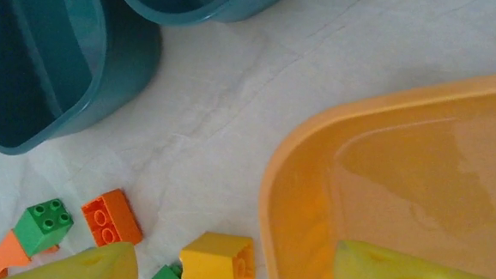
Checking the yellow brick at (x=218, y=261) against the green brick at (x=45, y=224), the farther from the camera turns out to be the green brick.
To grasp the green brick at (x=45, y=224), the gripper must open about 51 mm.
